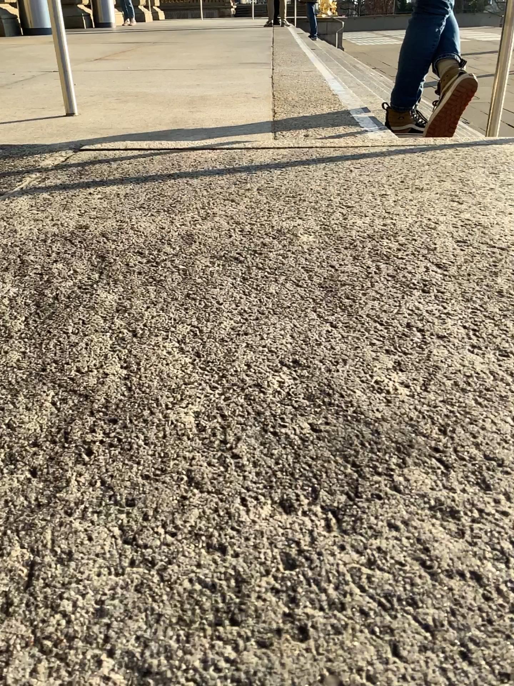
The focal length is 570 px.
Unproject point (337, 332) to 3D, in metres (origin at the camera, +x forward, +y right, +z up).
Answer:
(0.57, 0.08, 0.00)

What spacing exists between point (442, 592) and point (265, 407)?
0.20 m

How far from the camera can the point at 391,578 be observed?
1.11ft

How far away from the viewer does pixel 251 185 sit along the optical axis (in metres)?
1.05

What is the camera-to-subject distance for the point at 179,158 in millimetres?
1327

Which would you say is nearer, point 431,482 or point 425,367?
point 431,482

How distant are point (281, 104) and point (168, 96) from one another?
55 centimetres

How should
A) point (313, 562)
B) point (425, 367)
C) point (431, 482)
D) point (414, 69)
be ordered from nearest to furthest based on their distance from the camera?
point (313, 562)
point (431, 482)
point (425, 367)
point (414, 69)

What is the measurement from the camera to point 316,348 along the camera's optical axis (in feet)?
1.81

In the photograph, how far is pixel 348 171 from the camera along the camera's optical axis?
3.74 ft

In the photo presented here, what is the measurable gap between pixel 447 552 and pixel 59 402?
0.33m

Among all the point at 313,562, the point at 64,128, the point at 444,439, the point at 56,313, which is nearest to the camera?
the point at 313,562

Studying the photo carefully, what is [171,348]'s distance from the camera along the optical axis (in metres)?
0.56

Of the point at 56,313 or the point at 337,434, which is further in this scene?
the point at 56,313

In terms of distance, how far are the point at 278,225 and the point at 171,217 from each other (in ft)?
0.56

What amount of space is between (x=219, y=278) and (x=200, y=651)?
0.45m

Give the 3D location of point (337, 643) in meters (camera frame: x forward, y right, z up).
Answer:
(0.31, 0.04, -0.17)

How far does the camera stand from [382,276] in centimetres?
68

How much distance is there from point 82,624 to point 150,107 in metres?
2.21

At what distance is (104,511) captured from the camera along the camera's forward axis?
1.26ft

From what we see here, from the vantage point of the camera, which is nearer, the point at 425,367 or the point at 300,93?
the point at 425,367

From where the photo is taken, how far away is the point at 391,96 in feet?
6.74

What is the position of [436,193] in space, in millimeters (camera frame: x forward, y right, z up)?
(984, 313, 247)
